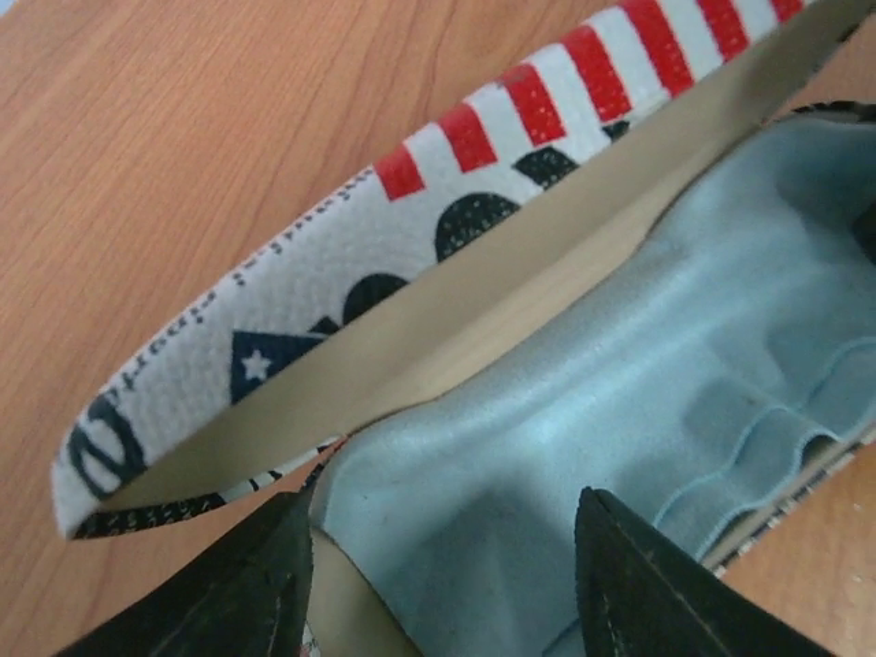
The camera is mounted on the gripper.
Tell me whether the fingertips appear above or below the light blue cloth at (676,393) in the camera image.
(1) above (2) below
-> (2) below
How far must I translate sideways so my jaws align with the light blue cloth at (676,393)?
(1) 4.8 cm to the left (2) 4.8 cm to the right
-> (2) 4.8 cm to the right
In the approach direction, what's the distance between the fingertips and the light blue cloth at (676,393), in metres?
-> 0.022 m
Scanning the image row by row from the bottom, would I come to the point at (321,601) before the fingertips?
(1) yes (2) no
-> (1) yes
